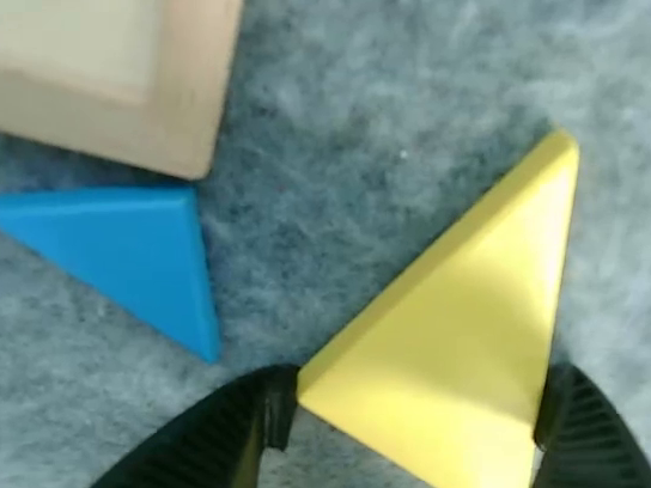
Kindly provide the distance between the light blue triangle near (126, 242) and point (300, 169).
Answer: 31 millimeters
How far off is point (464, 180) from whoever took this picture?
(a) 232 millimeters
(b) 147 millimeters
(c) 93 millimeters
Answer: c
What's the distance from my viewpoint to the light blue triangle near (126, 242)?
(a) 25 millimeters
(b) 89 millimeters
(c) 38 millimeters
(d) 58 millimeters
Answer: b
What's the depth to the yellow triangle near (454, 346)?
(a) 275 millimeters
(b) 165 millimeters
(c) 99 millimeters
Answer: c
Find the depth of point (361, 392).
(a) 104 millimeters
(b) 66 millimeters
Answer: a
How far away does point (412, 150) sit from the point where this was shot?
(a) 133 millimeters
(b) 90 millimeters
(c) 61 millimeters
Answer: b
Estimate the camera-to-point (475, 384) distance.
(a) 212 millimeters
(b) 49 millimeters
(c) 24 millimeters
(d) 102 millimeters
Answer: d
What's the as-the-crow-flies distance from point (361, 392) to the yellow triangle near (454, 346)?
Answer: 20 millimeters
